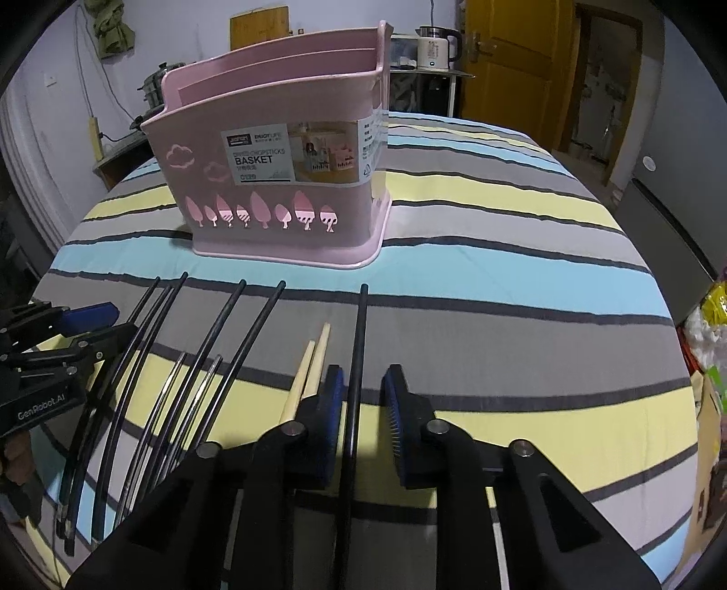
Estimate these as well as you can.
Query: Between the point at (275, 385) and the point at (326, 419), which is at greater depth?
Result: The point at (275, 385).
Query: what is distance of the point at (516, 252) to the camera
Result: Roughly 16.2 centimetres.
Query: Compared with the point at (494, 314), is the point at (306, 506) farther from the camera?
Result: Nope.
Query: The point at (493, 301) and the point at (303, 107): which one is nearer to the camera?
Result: The point at (303, 107).
